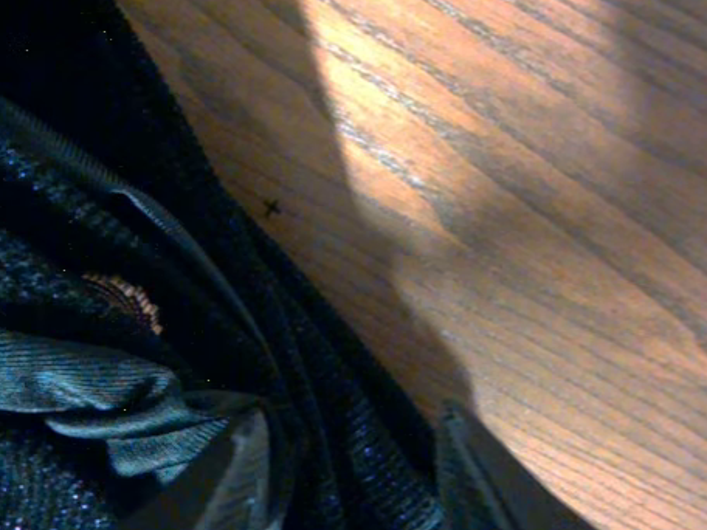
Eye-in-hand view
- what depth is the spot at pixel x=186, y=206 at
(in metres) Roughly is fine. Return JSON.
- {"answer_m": 0.15}
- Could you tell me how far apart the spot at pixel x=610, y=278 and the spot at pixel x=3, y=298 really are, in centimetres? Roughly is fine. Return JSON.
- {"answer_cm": 17}
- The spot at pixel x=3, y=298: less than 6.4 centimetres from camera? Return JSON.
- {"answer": false}
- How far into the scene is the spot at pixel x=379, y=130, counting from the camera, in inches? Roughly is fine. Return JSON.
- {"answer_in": 6}
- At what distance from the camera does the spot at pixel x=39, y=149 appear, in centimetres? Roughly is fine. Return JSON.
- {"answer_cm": 13}
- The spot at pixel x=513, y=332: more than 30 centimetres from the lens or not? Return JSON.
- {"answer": false}
